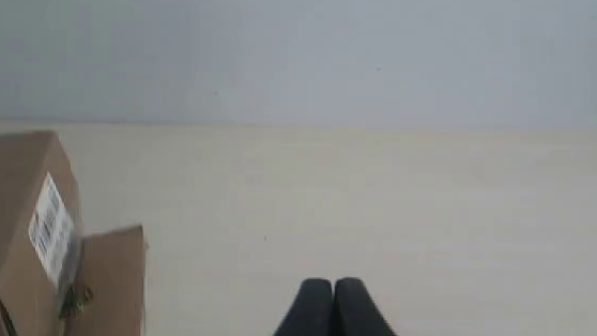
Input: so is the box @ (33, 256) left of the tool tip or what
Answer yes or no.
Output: Yes.
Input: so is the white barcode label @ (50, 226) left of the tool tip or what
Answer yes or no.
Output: Yes.
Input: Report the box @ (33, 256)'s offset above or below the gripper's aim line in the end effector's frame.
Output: Down: 0.082 m.
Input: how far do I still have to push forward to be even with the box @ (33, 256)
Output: Approx. 0.176 m.
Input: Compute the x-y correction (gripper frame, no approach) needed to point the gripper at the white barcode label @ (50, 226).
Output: Left: 0.183 m and down: 0.082 m.
